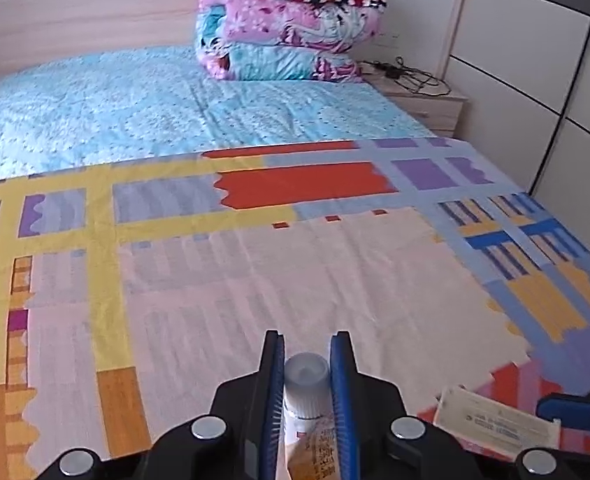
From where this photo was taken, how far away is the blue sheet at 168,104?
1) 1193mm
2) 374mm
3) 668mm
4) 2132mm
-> 1
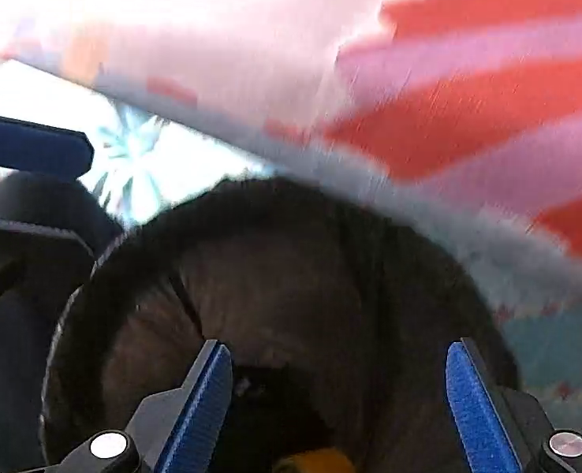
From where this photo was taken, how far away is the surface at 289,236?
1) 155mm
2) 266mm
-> 2
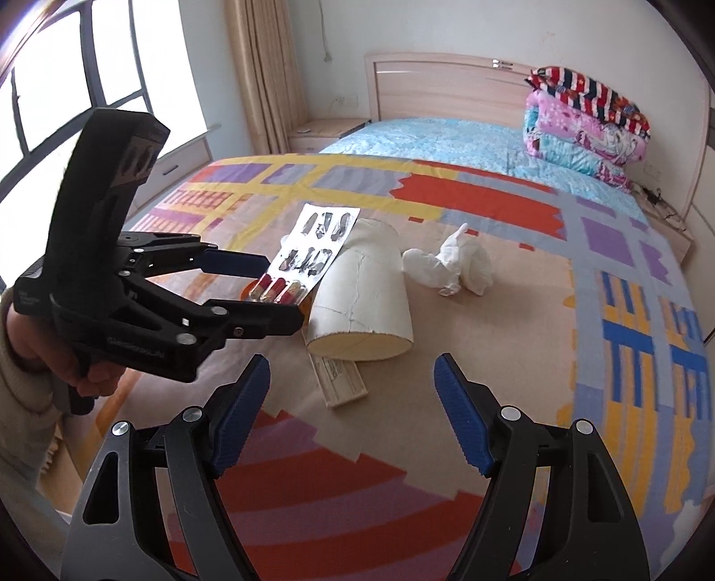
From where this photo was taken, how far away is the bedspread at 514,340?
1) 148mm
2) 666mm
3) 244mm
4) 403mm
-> 1
